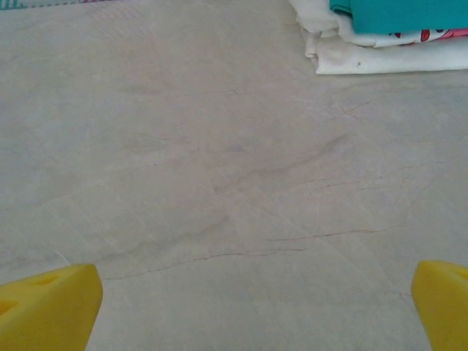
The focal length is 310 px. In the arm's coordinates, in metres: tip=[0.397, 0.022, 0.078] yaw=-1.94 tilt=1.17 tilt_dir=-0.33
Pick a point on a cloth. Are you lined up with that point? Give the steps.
Cloth: at (388, 1)
Spot straight below the gripper: (269, 331)
Gap right in the image ~ 0.102 m
Gap up in the image ~ 0.211 m
Image right, in the arm's axes = (cos(yaw), sin(yaw)) = (cos(-1.94), sin(-1.94)) = (-0.361, -0.933)
Image up, in the arm's axes = (-sin(yaw), cos(yaw)) = (0.933, -0.361)
Move = gap right * image right + gap up * image up = 0.102 * (-0.361, -0.933) + 0.211 * (0.933, -0.361) = (0.160, -0.171) m
Goal = tip + move = (0.397, 0.022) + (0.160, -0.171) = (0.557, -0.149) m
Length of the move = sqrt(0.160**2 + (-0.171)**2) = 0.234 m
Lined up (within 0.02 m)? 0.234 >= 0.02, so no
